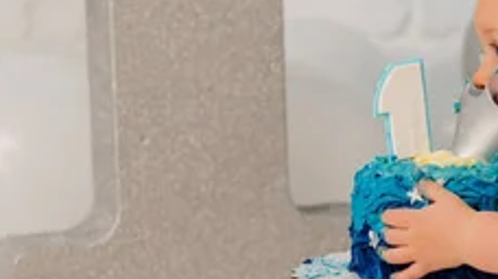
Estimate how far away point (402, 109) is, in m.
1.75
